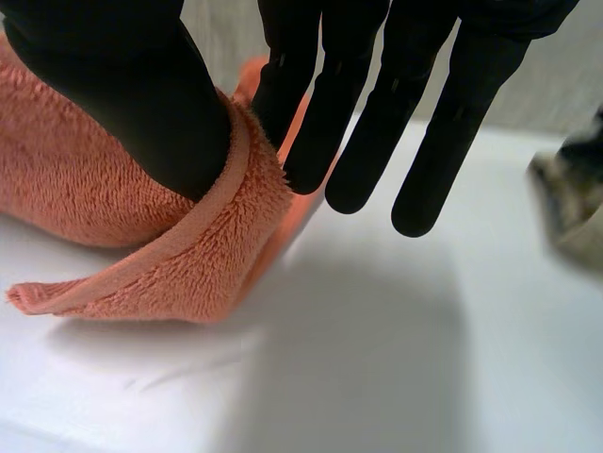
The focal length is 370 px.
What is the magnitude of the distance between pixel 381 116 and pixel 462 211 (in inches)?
6.77

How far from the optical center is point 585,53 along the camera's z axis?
49.1cm

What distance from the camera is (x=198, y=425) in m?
0.129

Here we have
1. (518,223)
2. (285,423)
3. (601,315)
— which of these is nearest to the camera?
(285,423)

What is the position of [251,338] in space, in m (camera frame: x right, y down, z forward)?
(-0.020, 0.049, 0.159)

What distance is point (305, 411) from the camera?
13.5 centimetres

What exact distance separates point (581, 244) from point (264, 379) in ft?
0.629

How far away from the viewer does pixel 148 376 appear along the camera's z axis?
5.54 inches

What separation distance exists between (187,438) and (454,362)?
0.365 feet

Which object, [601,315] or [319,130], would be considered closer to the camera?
[319,130]

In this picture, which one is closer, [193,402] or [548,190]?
[193,402]

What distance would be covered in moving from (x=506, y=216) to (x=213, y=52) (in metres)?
0.498

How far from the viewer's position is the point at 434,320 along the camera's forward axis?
17.8cm

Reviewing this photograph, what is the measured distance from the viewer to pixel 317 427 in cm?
13.0

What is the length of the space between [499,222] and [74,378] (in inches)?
10.57

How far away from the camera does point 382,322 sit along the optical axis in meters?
0.174

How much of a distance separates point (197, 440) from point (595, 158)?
0.304 metres

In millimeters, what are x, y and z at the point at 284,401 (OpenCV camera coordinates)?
(-5, 66, 138)

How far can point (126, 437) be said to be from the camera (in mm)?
123

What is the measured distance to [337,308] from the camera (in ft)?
0.591

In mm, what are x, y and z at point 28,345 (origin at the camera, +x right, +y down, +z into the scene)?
(-109, 49, 148)

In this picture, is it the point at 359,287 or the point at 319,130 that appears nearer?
the point at 319,130

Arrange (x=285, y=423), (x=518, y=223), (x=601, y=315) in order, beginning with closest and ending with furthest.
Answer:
(x=285, y=423) < (x=601, y=315) < (x=518, y=223)
